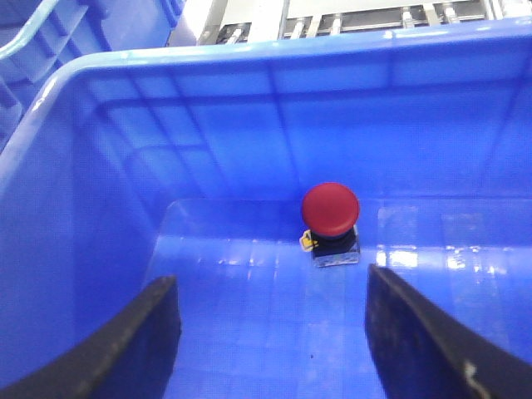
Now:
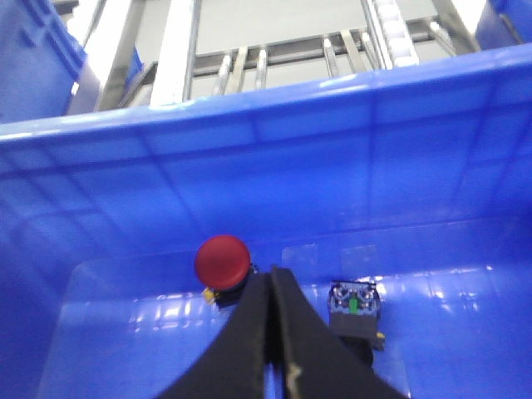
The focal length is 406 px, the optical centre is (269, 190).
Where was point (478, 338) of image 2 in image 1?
out of view
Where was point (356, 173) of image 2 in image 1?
[484, 132]
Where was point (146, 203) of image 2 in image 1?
[254, 145]
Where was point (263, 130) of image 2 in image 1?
[398, 73]
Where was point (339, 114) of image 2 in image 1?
[488, 61]
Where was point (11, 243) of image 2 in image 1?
[123, 171]
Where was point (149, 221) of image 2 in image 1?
[250, 164]
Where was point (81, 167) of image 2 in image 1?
[202, 100]
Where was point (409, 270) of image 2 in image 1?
[518, 245]
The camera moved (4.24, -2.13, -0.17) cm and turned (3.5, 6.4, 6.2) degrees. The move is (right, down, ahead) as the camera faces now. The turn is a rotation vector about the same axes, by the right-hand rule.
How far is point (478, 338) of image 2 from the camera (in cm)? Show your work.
Same point in image 1: out of view, so can't triangulate
Depth ≈ 27.8 cm
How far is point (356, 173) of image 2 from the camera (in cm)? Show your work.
Same point in image 1: (484, 132)
Lens distortion: small
Without the rotation = (484, 132) rotated by (-3.5, -6.4, -6.2) degrees = (422, 140)
Parallax in x = 422 - 356 = 66 px
Pixels from centre = 422 - 269 = 153 px
Depth = (focal length * move right - pixels from centre * move ahead) / parallax = (406 * 4.24 - 153 * (-0.17)) / 66 = (1721.44 - (-26.01)) / 66 = 1747.45 / 66 = 26.5 cm
